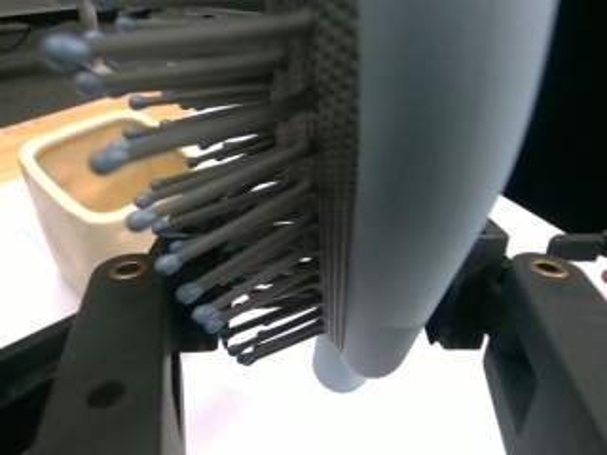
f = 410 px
Prompt: How much is the distance from the surface at (585, 344) to the cup at (74, 203)? (in inches)
Response: 8.4

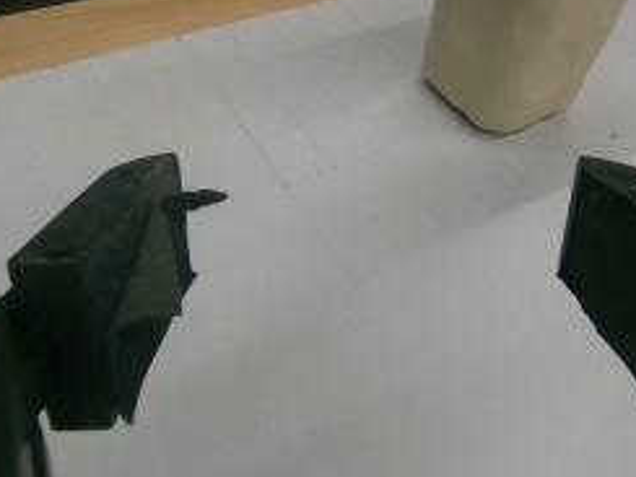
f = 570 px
Prompt: How much is the distance from the surface at (476, 213) to the cup at (530, 27)? (in inches)
Response: 3.8

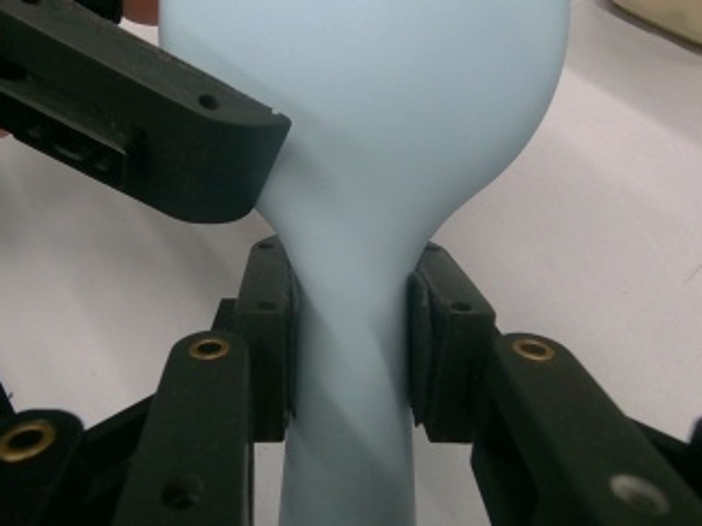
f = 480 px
Prompt: How much is the distance from the surface at (363, 456) to the hairbrush at (369, 132)? (in inches)
Response: 2.2

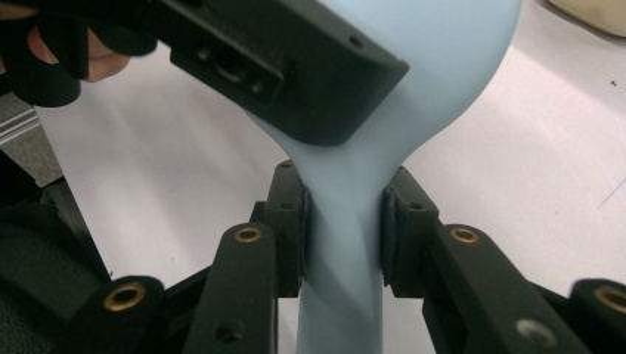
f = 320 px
Prompt: How much is the distance from the handle at (340, 272) to the surface at (585, 217)? (in inches)
Response: 5.7

